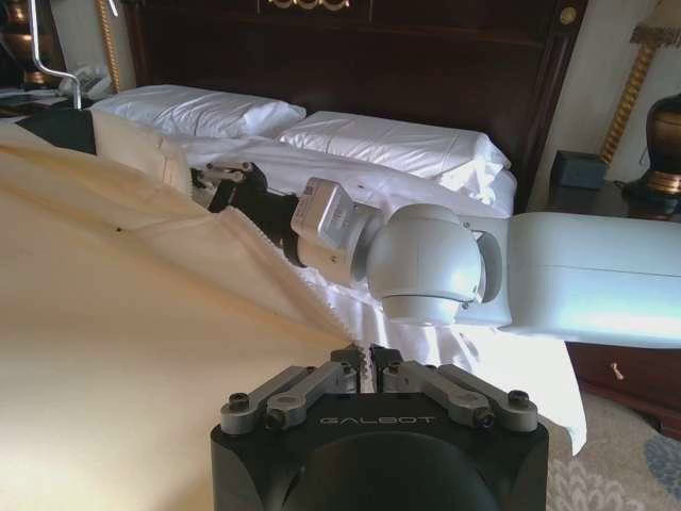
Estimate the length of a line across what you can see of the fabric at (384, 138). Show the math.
Real size ≈ 69.7 cm
Opposite edges: (310, 116), (499, 172)
Size in the image = √((499 − 310)² + (172 − 116)²) = 197 px
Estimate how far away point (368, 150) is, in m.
1.283
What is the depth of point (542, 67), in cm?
136.7
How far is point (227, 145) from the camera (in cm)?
117.7
